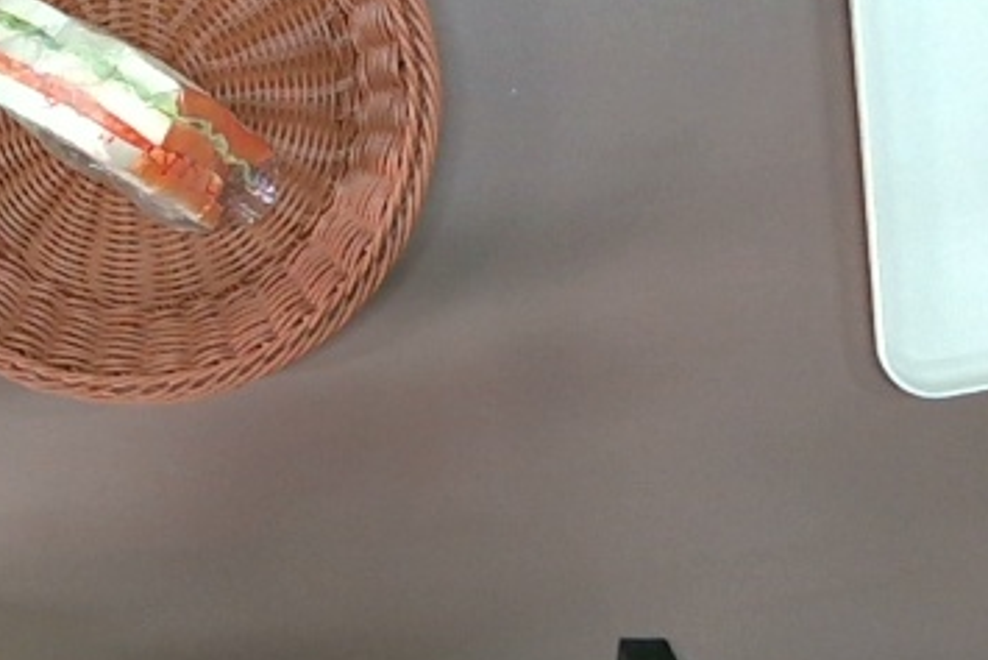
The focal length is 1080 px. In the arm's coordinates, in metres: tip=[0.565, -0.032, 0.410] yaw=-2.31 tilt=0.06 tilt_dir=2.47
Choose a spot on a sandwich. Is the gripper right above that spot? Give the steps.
Sandwich: pixel (107, 101)
Going straight down, the gripper lands at: (340, 194)
Error right in the picture ≈ -0.092 m
Error up in the picture ≈ 0.055 m
Picture right, in the arm's axes = (cos(yaw), sin(yaw)) = (cos(-2.31), sin(-2.31)) = (-0.674, -0.739)
Picture up, in the arm's axes = (-sin(yaw), cos(yaw)) = (0.739, -0.674)
Move = error right * picture right + error up * picture up = -0.092 * (-0.674, -0.739) + 0.055 * (0.739, -0.674) = (0.103, 0.031) m
Target = tip + move = (0.565, -0.032) + (0.103, 0.031) = (0.668, -0.001) m
Length of the move = sqrt(0.103^2 + 0.031^2) = 0.108 m
Lined up (within 0.02 m)? 0.108 >= 0.02, so no
